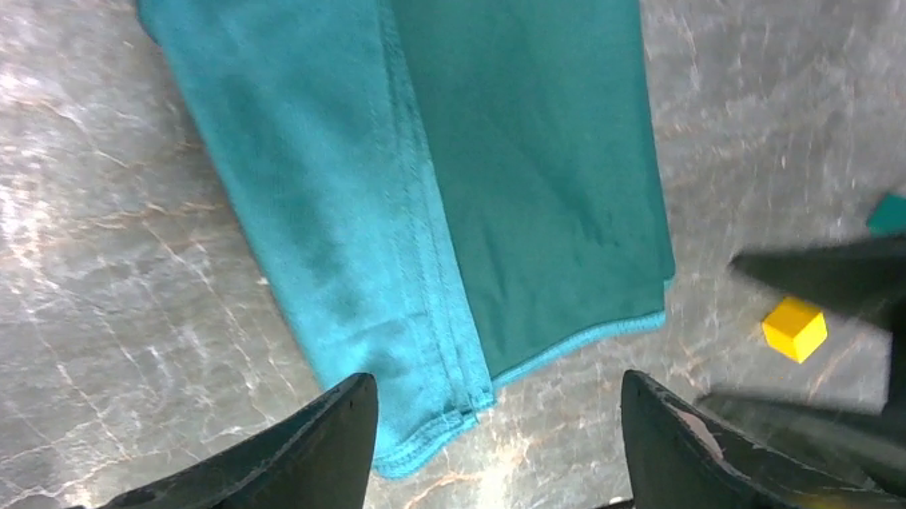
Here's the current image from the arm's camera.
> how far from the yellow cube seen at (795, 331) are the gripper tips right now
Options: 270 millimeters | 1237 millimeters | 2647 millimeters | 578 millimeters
270 millimeters
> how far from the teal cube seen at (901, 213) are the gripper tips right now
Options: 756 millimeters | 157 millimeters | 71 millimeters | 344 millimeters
344 millimeters
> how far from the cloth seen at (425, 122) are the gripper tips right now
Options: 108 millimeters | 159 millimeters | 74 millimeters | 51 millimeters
108 millimeters
